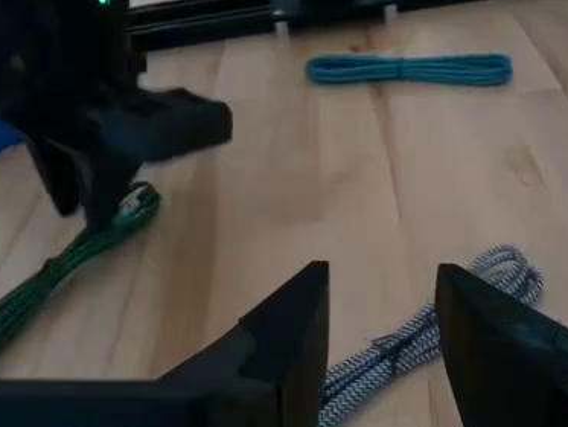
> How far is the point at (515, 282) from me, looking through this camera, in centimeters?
about 23.0 cm
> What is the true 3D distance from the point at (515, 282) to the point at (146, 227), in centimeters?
about 22.6 cm
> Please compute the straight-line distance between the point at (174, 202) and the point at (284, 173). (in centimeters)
about 7.6 cm
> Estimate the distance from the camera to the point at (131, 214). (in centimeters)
about 32.6 cm
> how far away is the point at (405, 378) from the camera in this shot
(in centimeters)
about 22.1 cm
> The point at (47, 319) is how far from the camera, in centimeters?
about 29.5 cm
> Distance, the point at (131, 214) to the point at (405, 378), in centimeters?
about 19.9 cm
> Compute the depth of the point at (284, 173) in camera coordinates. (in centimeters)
about 34.1 cm
